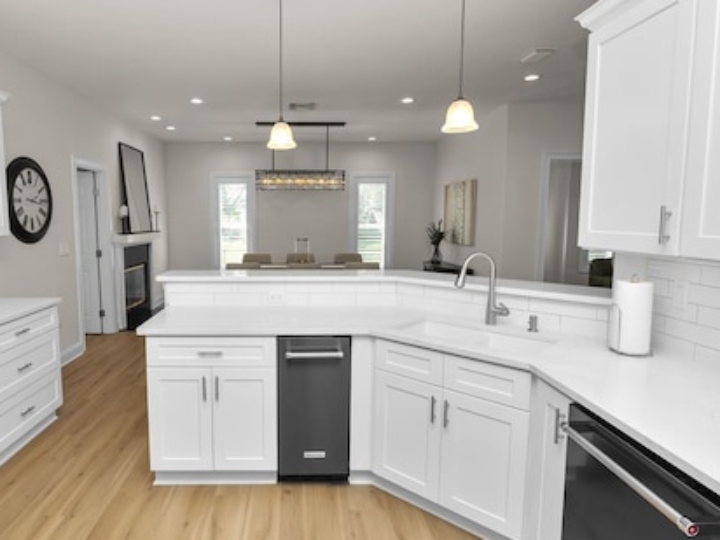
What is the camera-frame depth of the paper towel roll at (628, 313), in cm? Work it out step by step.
Edges: (633, 281), (630, 356)
Actual size across the line of sight ≈ 32.0 cm
Apparent size = √((633 − 630)² + (356 − 281)²) = 75 px
Focal length ≈ 460 px
Depth = focal length × actual size / apparent size = 460 × 32.0 / 75 = 196.3 cm
